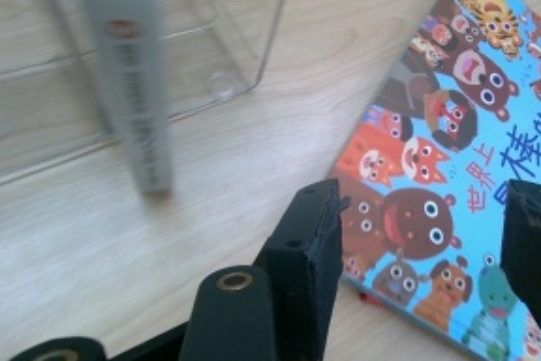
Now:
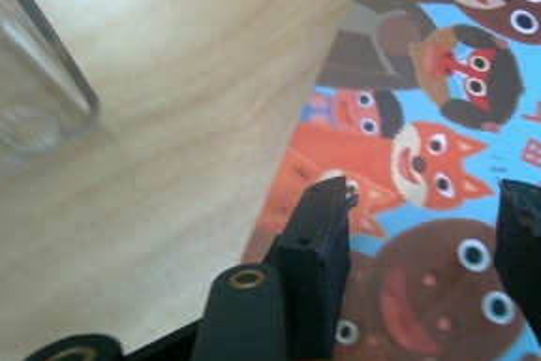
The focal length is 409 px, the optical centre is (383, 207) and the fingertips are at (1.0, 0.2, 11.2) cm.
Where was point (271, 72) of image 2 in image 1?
[345, 86]
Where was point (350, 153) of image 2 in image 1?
[384, 143]
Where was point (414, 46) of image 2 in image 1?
[426, 95]
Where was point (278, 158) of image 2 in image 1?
[344, 136]
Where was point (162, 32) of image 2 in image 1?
[291, 48]
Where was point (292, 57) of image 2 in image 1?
[357, 80]
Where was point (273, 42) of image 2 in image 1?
[349, 69]
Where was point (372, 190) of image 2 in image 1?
[390, 165]
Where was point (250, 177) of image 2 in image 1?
[326, 141]
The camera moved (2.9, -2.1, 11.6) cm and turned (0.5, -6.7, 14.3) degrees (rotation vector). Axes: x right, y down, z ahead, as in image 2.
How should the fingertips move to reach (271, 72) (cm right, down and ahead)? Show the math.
Same point in image 1: (345, 86)
Lens distortion: small
Corrected for the turn = (345, 86) rotated by (-0.5, 6.7, -14.3) degrees = (365, 98)
Disparity in x = 365 - 271 = 94 px
Pixels from centre = 365 - 383 = -18 px
Depth = (focal length × move right - pixels from centre × move ahead) / disparity = (409 × 2.9 - (-18) × 11.6) / 94 = (1186.1 - (-208.8)) / 94 = 1394.9 / 94 = 14.8 cm
Right of the camera = (x - centre x) × depth / focal length = (271 - 383) × 14.8 / 409 = -4.1 cm
Down from the camera = (y - centre y) × depth / focal length = (72 - 207) × 14.8 / 409 = -4.9 cm
Offset = (right, down, depth) - fingertips = (-4.1, -4.9, 14.8) - (1.0, 0.2, 11.2) = (-5.1, -5.1, 3.6) cm
If I closed now, would that point be between the fingertips? no
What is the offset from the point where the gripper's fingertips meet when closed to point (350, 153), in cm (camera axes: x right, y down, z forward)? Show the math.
Same point in image 1: (384, 143)
Lens distortion: small
Corrected for the turn = (384, 143) rotated by (-0.5, 6.7, -14.3) degrees = (416, 142)
Disparity in x = 416 - 350 = 66 px
Pixels from centre = 416 - 383 = 33 px
Depth = (focal length × move right - pixels from centre × move ahead) / disparity = (409 × 2.9 - 33 × 11.6) / 66 = (1186.1 - 382.8) / 66 = 803.3 / 66 = 12.2 cm
Right of the camera = (x - centre x) × depth / focal length = (350 - 383) × 12.2 / 409 = -1.0 cm
Down from the camera = (y - centre y) × depth / focal length = (153 - 207) × 12.2 / 409 = -1.6 cm
Offset = (right, down, depth) - fingertips = (-1.0, -1.6, 12.2) - (1.0, 0.2, 11.2) = (-2.0, -1.8, 1.0) cm
If I closed now, would that point be between the fingertips? no
